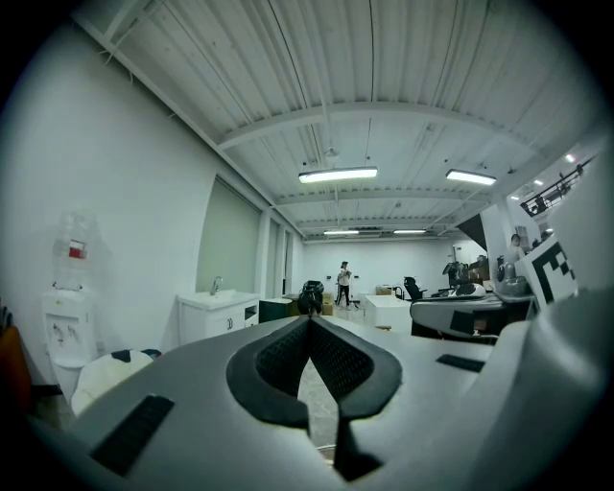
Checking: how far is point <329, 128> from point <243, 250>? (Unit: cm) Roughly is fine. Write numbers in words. two hundred thirty-five centimetres
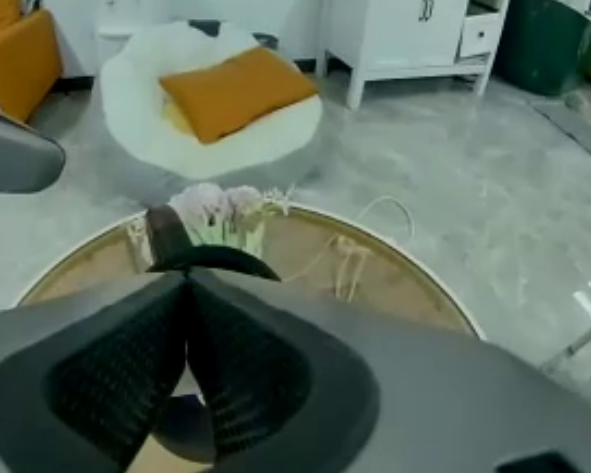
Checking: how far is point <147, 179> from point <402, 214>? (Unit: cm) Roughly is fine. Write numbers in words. eighty-seven centimetres
